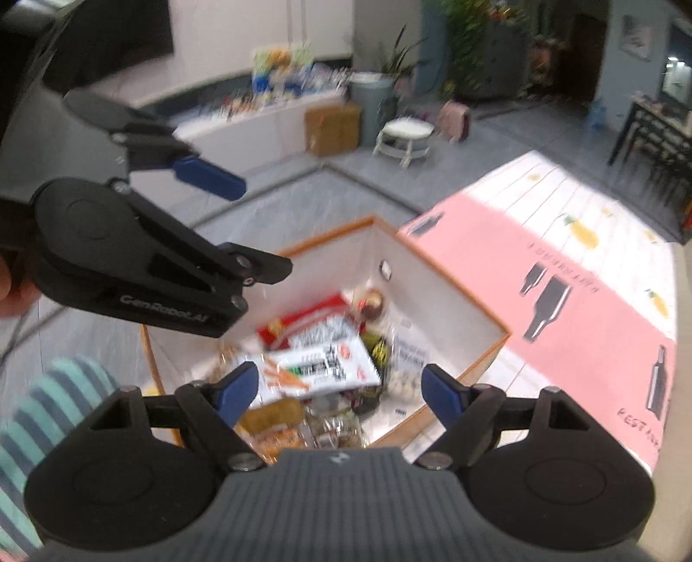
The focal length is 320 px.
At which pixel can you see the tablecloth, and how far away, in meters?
[575,277], 0.481 meters

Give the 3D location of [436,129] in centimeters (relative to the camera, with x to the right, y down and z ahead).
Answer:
(65.7, -111.6, 196.9)

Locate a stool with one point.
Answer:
[407, 134]

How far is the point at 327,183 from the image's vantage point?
143.1 cm

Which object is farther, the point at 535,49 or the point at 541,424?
the point at 535,49

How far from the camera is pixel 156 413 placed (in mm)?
78

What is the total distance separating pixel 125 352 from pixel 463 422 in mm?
1014

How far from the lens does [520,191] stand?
2.197 ft

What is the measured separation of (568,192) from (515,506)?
934 mm

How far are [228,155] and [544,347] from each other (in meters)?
1.491

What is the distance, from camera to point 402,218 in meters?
1.254

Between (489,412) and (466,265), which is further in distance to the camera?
(466,265)

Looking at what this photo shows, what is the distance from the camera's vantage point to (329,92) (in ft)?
5.183

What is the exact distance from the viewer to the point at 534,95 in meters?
3.335

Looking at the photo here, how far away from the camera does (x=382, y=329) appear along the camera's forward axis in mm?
397

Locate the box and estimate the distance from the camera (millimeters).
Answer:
[459,299], 316 millimeters

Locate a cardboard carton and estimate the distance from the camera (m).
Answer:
(333, 129), 1.532 m

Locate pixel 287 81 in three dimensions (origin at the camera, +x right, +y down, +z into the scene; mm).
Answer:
(-283, -1115, 1443)

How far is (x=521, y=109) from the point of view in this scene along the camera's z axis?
2797 mm

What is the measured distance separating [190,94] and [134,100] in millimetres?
305

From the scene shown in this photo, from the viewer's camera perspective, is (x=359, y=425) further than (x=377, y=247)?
No

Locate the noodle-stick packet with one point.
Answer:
(319,368)
